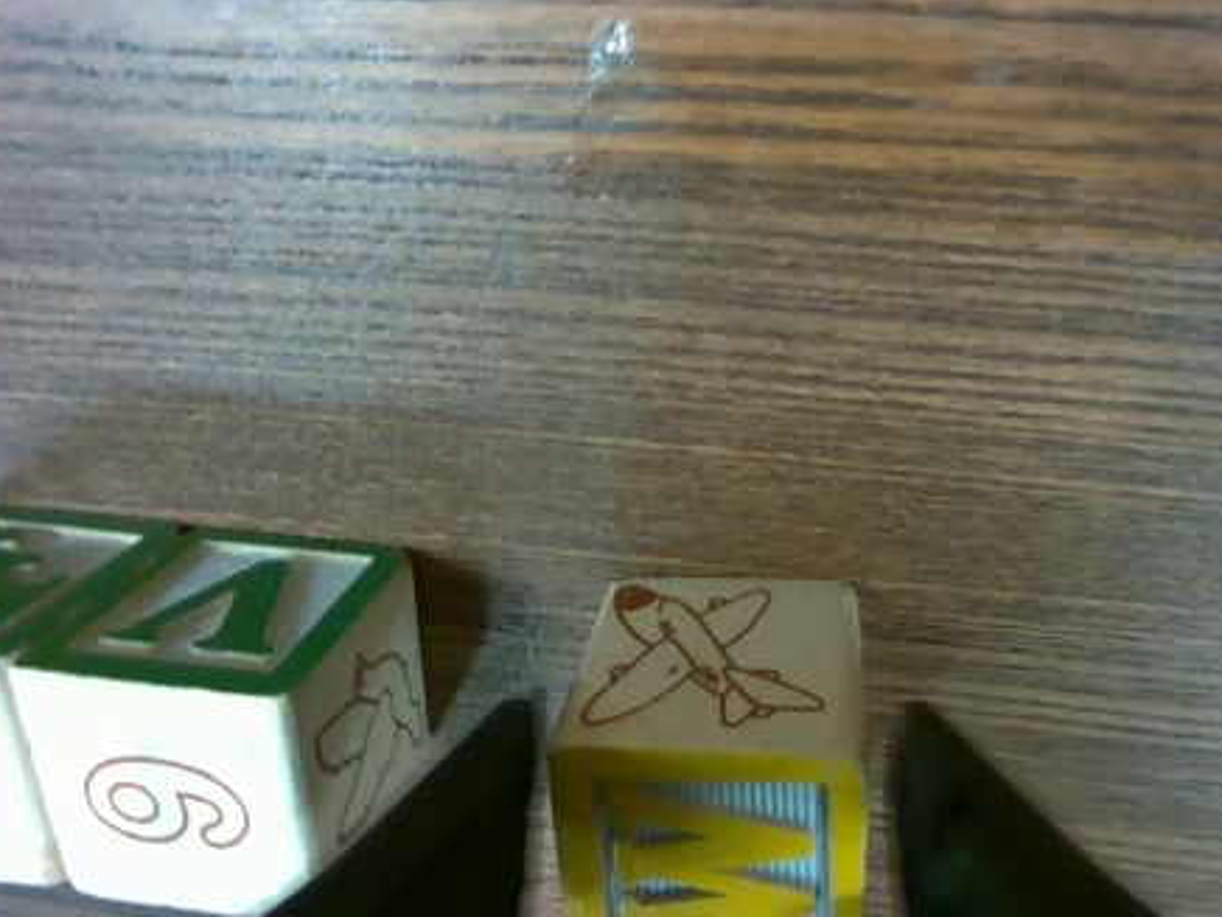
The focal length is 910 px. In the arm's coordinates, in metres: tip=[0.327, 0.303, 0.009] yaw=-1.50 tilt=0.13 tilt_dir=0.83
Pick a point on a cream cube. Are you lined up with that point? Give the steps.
Cream cube: at (710, 814)
Spot straight below the gripper: (715, 743)
Error right in the picture ≈ 0.001 m
Error up in the picture ≈ 0.003 m
Picture right, in the arm's axes = (cos(yaw), sin(yaw)) = (cos(-1.50), sin(-1.50)) = (0.071, -0.997)
Picture up, in the arm's axes = (-sin(yaw), cos(yaw)) = (0.997, 0.071)
Move = error right · picture right + error up · picture up = 0.001 · (0.071, -0.997) + 0.003 · (0.997, 0.071) = (0.003, -0.001) m
Target = tip + move = (0.327, 0.303) + (0.003, -0.001) = (0.330, 0.302) m
Length of the move = √(0.003² + (-0.001)²) = 0.003 m
Lined up (within 0.02 m)? 0.003 < 0.02, so yes
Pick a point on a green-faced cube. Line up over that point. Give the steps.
Green-faced cube: at (225, 708)
Spot straight below the gripper: (715, 743)
Error right in the picture ≈ -0.047 m
Error up in the picture ≈ 0.008 m
Picture right, in the arm's axes = (cos(yaw), sin(yaw)) = (cos(-1.50), sin(-1.50)) = (0.071, -0.997)
Picture up, in the arm's axes = (-sin(yaw), cos(yaw)) = (0.997, 0.071)
Move = error right · picture right + error up · picture up = -0.047 · (0.071, -0.997) + 0.008 · (0.997, 0.071) = (0.005, 0.047) m
Target = tip + move = (0.327, 0.303) + (0.005, 0.047) = (0.332, 0.350) m
Length of the move = √(0.005² + 0.047²) = 0.047 m
Already lined up (within 0.02 m)? 0.047 ≥ 0.02, so no
